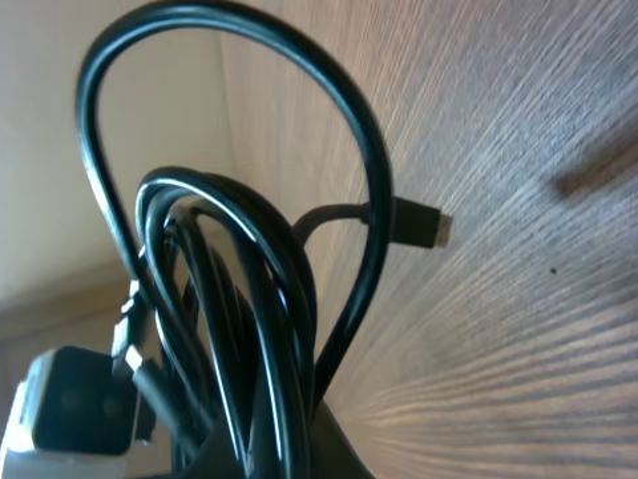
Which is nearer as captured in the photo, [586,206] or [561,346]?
[586,206]

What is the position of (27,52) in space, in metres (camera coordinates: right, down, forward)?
(-0.359, -0.230, 0.495)

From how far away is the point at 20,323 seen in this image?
925mm

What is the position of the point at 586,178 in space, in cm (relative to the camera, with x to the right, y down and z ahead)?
(7.8, -1.8, 13.3)

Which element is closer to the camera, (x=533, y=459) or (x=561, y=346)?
(x=561, y=346)

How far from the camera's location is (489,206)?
177 millimetres

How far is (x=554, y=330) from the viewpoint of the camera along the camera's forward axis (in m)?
0.165

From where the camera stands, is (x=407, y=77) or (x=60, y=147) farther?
(x=60, y=147)

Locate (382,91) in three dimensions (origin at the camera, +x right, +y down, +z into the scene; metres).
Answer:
(0.032, -0.077, 0.226)

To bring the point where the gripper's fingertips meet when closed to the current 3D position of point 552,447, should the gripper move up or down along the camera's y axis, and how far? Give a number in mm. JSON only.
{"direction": "down", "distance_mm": 52}

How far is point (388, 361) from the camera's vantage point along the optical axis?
0.347 meters

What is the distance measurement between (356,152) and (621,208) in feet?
0.567

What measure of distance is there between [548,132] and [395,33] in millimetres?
92

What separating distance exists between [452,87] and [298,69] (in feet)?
0.626

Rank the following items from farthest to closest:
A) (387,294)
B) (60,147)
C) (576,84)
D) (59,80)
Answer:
(60,147) → (59,80) → (387,294) → (576,84)

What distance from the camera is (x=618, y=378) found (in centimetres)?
14.4

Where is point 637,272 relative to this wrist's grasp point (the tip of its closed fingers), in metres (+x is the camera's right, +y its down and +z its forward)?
(0.097, -0.026, 0.033)

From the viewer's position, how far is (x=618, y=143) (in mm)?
120

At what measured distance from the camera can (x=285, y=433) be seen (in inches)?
2.59

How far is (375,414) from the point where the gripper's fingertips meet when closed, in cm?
36.9

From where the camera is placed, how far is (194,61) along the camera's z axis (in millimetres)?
610

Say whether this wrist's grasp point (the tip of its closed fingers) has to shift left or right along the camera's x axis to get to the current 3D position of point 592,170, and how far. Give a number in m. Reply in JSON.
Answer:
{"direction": "right", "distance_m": 0.087}

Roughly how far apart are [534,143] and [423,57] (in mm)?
66

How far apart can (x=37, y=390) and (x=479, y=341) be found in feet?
0.642

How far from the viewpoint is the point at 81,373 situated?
6.76 inches

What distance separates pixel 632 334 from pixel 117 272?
3.292 feet

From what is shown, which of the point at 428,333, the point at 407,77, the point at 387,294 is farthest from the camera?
the point at 387,294
